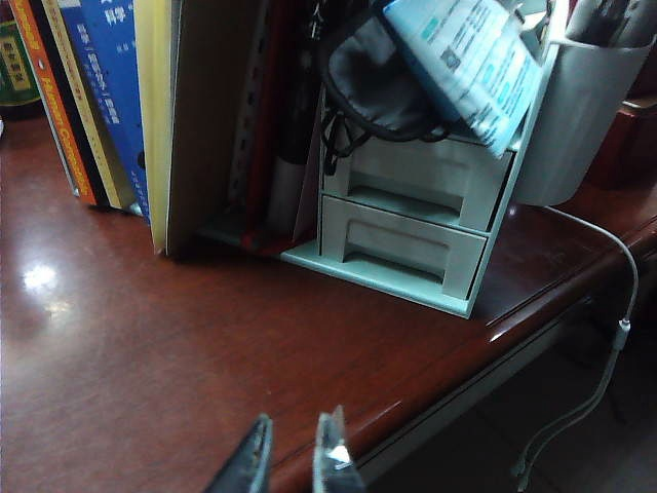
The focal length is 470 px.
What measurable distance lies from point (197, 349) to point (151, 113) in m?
0.154

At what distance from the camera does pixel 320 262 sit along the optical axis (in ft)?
1.199

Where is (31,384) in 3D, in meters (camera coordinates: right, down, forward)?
(-0.184, 0.085, 0.284)

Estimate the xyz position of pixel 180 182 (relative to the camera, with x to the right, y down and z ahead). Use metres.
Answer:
(-0.109, -0.044, 0.330)

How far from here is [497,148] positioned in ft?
0.819

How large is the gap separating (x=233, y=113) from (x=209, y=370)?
179 millimetres

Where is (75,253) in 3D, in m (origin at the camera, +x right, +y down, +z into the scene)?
(-0.211, 0.007, 0.382)

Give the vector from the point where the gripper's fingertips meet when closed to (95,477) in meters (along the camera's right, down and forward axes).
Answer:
(-0.114, 0.083, 0.146)

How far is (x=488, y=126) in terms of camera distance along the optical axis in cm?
25.0

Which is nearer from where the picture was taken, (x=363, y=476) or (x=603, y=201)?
(x=363, y=476)

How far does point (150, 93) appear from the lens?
0.283 meters

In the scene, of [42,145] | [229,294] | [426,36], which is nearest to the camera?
[426,36]

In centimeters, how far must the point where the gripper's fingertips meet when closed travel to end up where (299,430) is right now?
18.5

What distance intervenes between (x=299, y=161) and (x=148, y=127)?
10.1 centimetres

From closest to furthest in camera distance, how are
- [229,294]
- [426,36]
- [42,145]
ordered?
[426,36] < [229,294] < [42,145]

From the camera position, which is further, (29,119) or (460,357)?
(29,119)

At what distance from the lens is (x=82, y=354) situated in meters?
0.303

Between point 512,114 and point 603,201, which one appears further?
point 603,201

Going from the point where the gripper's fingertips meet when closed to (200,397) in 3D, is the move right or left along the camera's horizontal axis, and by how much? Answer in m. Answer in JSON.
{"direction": "left", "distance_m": 0.071}

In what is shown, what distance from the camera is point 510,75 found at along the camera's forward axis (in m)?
0.266

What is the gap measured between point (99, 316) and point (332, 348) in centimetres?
16.5

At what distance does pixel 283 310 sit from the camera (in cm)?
33.9

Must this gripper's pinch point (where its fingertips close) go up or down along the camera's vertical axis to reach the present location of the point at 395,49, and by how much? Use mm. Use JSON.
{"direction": "up", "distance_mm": 143}

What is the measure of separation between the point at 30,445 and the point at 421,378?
0.227 meters

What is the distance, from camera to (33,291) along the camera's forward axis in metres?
0.347

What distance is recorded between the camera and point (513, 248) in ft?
1.329

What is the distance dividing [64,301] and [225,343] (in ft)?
0.417
